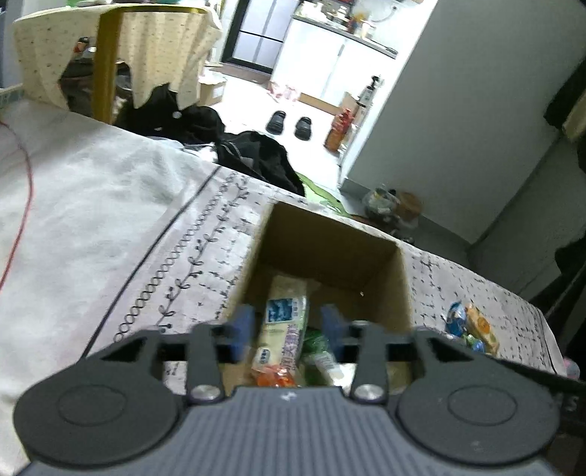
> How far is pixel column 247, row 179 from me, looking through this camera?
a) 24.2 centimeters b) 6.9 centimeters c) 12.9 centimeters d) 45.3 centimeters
d) 45.3 centimeters
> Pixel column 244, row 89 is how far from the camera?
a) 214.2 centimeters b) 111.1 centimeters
a) 214.2 centimeters
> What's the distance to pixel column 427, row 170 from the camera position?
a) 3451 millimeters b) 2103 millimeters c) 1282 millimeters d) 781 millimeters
c) 1282 millimeters
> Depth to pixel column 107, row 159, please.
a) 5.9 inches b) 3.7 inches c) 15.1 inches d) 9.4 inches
c) 15.1 inches
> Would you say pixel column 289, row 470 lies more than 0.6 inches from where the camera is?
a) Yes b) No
a) Yes
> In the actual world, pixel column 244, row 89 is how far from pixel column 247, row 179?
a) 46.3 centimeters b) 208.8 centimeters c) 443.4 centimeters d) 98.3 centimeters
b) 208.8 centimeters
